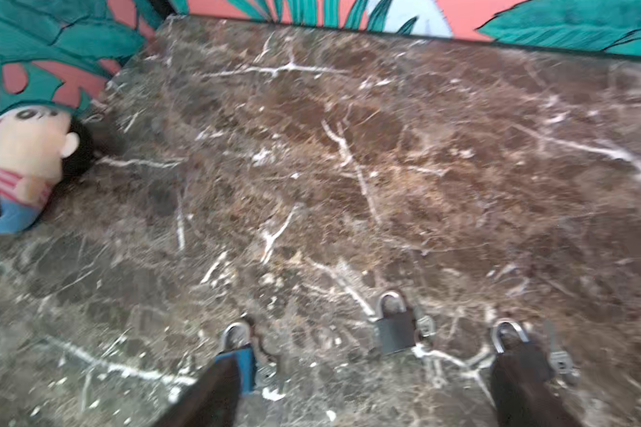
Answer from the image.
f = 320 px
Operator: From this camera angle, which side of the black padlock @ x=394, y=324 should you avoid searching to find the plush doll: left or right?
Robot: right
Operator: Someone sees this photo directly on a screen. Which half, right or left, should they look at to find the plush doll?
Robot: left
Operator: Flicking between left and right images of a stereo camera here, which would appear to jump less: the black padlock or the plush doll?
Robot: the plush doll
Operator: A rangefinder aimed at the plush doll accidentally measured the black padlock instead. Is the resulting reading for the plush doll too low or too high?
Robot: too low
